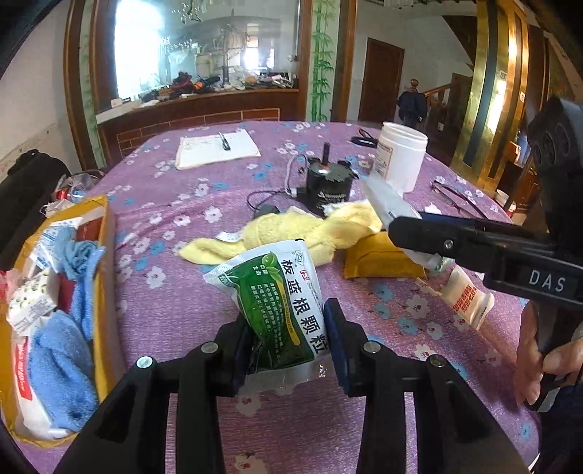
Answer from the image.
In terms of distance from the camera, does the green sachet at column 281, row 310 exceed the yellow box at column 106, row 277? no
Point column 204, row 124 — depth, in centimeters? Estimated at 100.5 centimeters.
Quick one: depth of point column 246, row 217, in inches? About 10.8 inches from the camera.
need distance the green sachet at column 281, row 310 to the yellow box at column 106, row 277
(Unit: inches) They're about 6.8 inches apart.
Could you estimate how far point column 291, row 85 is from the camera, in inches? 39.6 inches or so.
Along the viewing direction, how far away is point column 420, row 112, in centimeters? About 231.4 centimeters from the camera.
